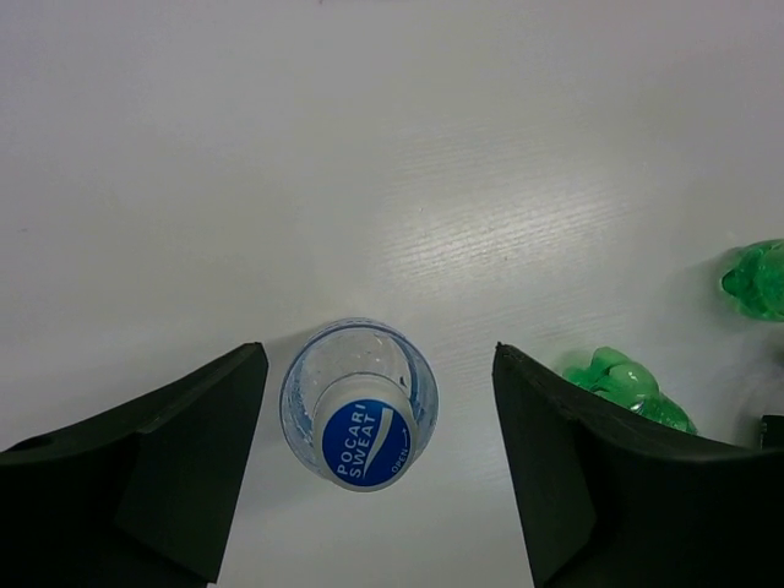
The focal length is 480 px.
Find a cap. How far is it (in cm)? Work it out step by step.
Position in the image: (363, 422)
Edge pixels: (365, 374), (365, 491)
Size in the image = 491 − 374 = 117 px
Real size ≈ 3.1 cm
Depth = focal length × real size ÷ size in the image = 480 × 3.1 ÷ 117 = 12.7 cm
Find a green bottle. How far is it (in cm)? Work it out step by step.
Position in the image: (752, 276)
Edge pixels: (752, 244), (752, 317)
Size in the image = 317 − 244 = 73 px
Real size ≈ 5.5 cm
Depth = focal length × real size ÷ size in the image = 480 × 5.5 ÷ 73 = 36.2 cm
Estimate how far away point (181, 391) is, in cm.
10.2
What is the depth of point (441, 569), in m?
0.341
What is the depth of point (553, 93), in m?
0.359
